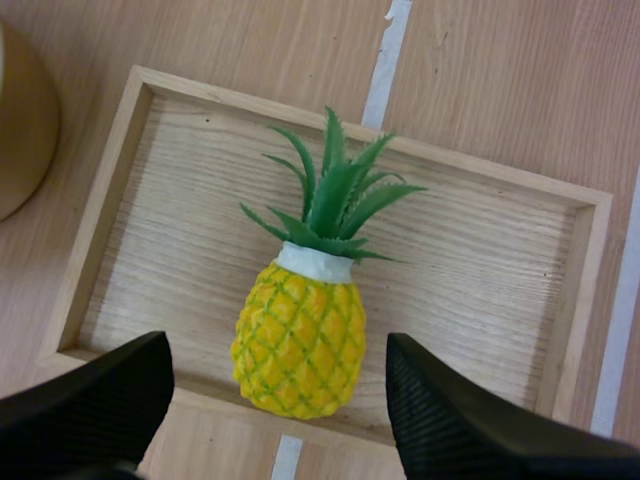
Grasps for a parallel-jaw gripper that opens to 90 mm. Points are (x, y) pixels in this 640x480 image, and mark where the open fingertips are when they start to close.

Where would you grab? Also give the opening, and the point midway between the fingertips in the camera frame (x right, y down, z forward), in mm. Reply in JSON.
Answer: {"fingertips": [[234, 263], [394, 312]], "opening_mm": 79, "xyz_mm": [-4, 21, 183]}

